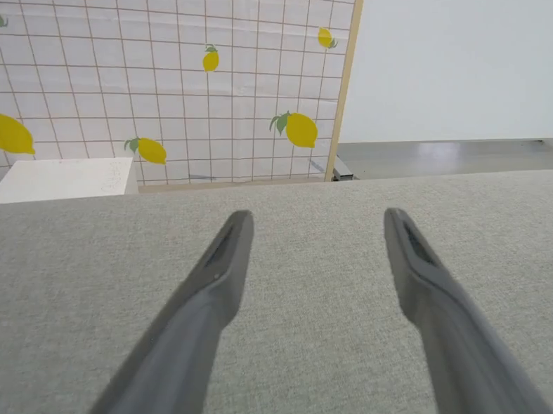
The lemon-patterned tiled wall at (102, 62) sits 26 inches from the camera.
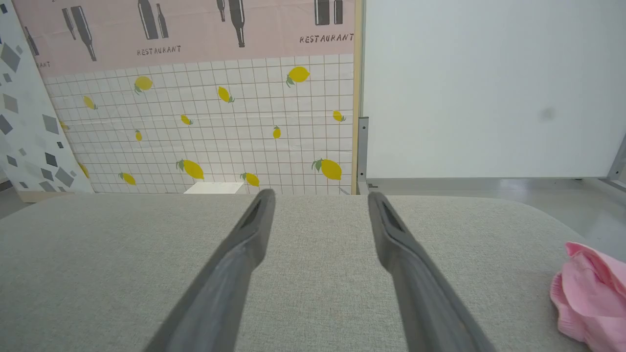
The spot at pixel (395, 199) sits 18 inches from the camera.
